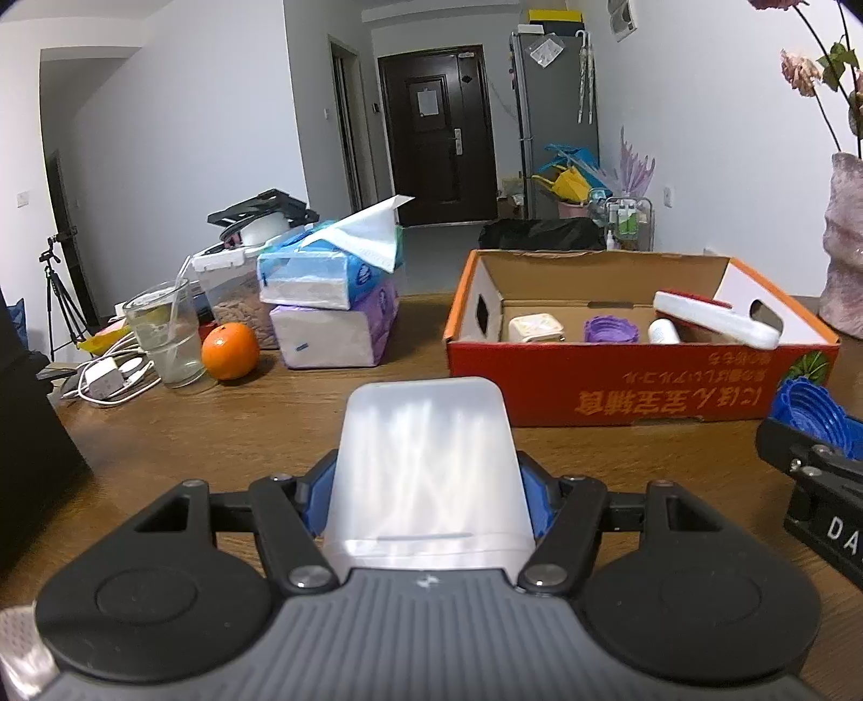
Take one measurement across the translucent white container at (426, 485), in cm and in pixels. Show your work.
Physical span: about 5.8 cm
Opposite edges: (334, 477), (521, 480)
Span in pixels = sqrt((521 - 334)^2 + (480 - 477)^2) = 187 px
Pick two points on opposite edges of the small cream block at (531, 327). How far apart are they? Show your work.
Physical span: about 4.8 cm
Opposite edges: (509, 328), (563, 327)
Span in pixels = sqrt((563 - 509)^2 + (328 - 327)^2) = 54 px
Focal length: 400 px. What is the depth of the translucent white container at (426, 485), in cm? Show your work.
Distance = focal length * physical span / span in pixels = 400 * 5.8 / 187 = 12.4 cm
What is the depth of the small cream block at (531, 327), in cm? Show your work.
Distance = focal length * physical span / span in pixels = 400 * 4.8 / 54 = 35.6 cm
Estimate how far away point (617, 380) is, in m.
0.25
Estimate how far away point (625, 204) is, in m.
1.61
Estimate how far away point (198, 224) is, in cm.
255.6
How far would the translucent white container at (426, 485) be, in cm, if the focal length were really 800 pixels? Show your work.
Distance = focal length * physical span / span in pixels = 800 * 5.8 / 187 = 24.8 cm
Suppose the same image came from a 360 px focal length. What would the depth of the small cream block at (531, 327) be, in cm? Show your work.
Distance = focal length * physical span / span in pixels = 360 * 4.8 / 54 = 32.0 cm
